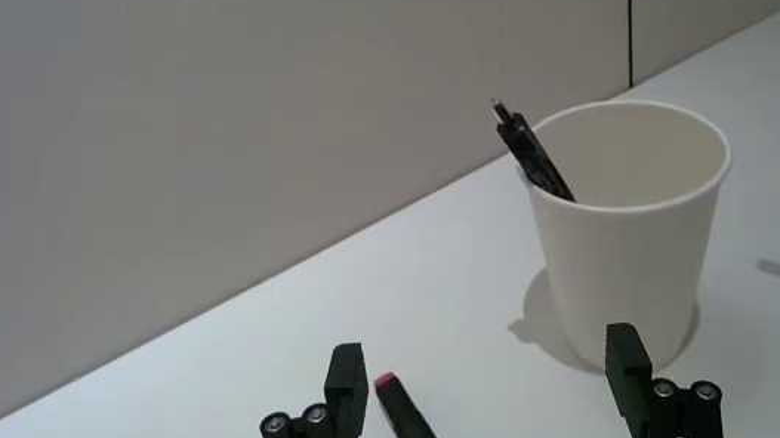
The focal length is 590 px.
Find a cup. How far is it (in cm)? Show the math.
Pixel: (643, 164)
Endpoints: (578, 354), (641, 103)
Apparent span = √((641 - 578)² + (354 - 103)²) = 259 px
Physical span ≈ 12.6 cm
Distance from the camera = focal length · physical span / apparent span = 590 · 12.6 / 259 = 28.7 cm
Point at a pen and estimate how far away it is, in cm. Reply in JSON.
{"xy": [514, 130], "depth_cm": 22.5}
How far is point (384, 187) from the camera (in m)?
0.425
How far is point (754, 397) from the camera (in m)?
0.265
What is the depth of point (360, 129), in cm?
39.7
